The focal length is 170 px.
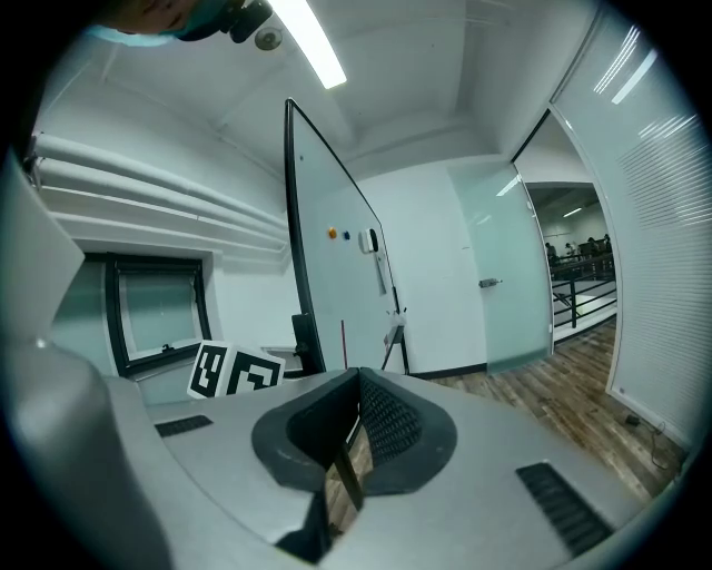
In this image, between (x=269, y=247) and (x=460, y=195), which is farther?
(x=269, y=247)

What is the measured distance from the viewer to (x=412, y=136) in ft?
5.91

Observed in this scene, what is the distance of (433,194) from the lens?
1.66 metres

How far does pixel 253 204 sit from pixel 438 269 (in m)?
2.36

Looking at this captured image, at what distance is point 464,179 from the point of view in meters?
1.52

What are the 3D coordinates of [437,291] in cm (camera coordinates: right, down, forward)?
(85.0, 6.4, 169.0)

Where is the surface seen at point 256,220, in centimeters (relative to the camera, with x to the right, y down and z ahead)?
(-103.2, -65.3, 149.7)

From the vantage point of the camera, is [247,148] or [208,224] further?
[247,148]

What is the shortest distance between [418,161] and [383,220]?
930 mm

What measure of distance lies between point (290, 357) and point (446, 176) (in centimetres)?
302.2

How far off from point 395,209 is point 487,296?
1388mm

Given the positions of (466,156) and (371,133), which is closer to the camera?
(466,156)

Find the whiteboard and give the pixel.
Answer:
[328,267]

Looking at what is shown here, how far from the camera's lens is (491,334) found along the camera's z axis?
4.886 ft

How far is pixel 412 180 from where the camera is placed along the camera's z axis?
5.654 ft

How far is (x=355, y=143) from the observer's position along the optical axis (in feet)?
6.64

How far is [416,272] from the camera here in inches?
69.26

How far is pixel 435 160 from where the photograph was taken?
1.68 m
